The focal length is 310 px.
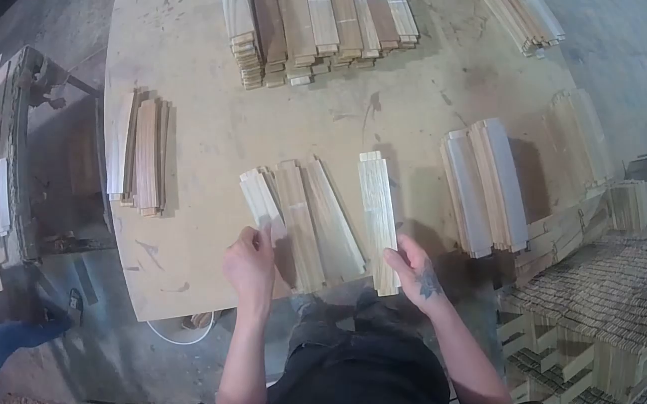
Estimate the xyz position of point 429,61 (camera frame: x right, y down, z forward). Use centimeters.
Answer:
(23.1, -31.1, 60.2)

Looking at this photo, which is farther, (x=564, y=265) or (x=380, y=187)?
(x=564, y=265)

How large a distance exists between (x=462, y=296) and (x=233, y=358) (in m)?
1.260

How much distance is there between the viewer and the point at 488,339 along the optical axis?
129.9 cm

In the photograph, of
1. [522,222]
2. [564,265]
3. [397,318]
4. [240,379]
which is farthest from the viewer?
[564,265]

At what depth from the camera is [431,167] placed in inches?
23.22

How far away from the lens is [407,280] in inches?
17.65

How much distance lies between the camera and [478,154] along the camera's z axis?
1.698ft

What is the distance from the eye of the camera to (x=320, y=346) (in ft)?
1.915

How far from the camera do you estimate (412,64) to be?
1.968ft

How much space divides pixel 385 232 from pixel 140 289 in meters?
0.505

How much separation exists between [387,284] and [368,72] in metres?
0.419

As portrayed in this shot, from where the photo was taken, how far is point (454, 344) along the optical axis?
400 millimetres

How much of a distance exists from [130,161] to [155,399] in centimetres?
141.9

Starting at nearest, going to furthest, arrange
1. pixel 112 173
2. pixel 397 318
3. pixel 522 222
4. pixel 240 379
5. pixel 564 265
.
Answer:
pixel 240 379
pixel 522 222
pixel 112 173
pixel 397 318
pixel 564 265

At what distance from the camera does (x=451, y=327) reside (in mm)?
408

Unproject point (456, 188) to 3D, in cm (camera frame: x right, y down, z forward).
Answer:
(25.0, -2.6, 54.4)

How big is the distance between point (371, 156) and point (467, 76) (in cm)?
34.0

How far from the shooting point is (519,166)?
61.0cm

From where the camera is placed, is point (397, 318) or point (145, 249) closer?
point (145, 249)

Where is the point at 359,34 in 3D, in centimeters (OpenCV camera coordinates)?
(6.7, -32.9, 54.0)

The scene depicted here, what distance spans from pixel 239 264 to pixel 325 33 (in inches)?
17.25

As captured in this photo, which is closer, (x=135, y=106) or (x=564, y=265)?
(x=135, y=106)
